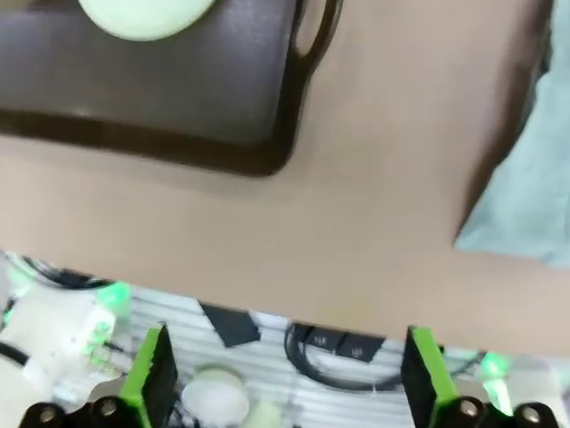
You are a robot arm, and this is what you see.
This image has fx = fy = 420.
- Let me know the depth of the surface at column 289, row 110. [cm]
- 32.2 cm
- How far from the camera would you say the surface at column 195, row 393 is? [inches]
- 25.5 in
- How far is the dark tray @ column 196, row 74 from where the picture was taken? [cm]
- 32.5 cm
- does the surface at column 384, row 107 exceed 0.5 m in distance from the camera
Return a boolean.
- false
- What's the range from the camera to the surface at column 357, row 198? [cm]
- 36.8 cm
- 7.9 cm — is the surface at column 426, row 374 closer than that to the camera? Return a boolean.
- false
